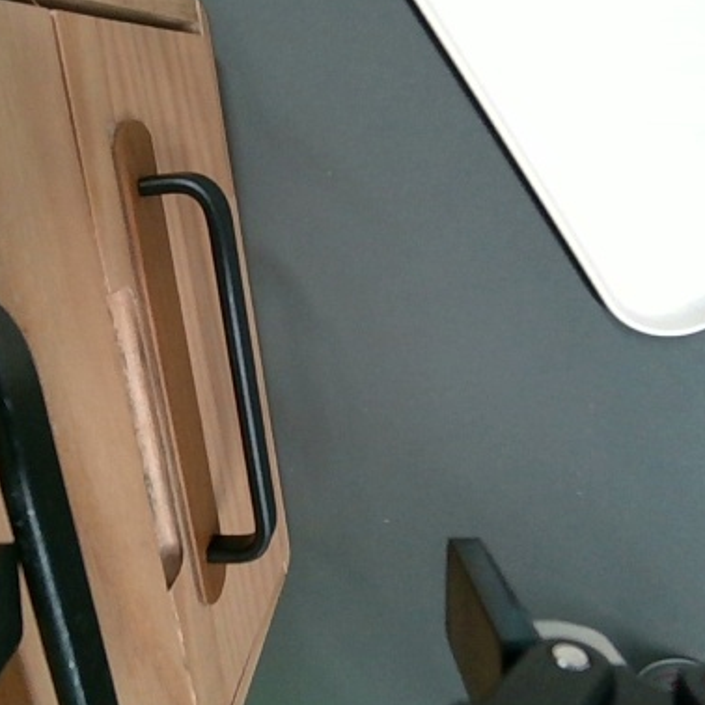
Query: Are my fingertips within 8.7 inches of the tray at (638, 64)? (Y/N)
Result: N
